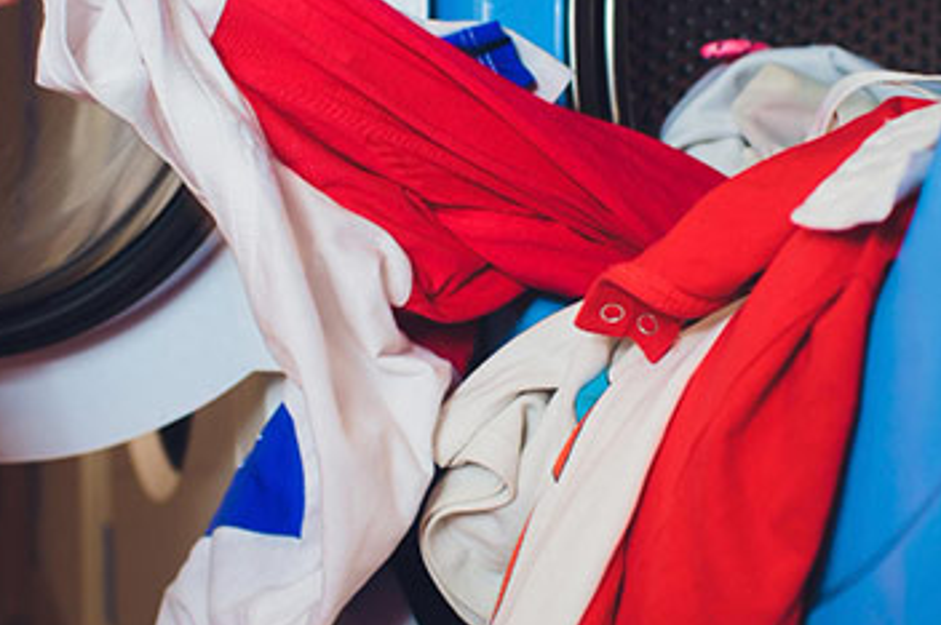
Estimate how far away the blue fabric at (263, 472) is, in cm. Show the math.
Opposite edges: (282, 403), (217, 530)
True size ≈ 7.3 cm
Apparent size = √((282 − 217)² + (530 − 403)²) = 143 px
Focal length ≈ 1380 px
Depth = focal length × true size / apparent size = 1380 × 7.3 / 143 = 70.4 cm
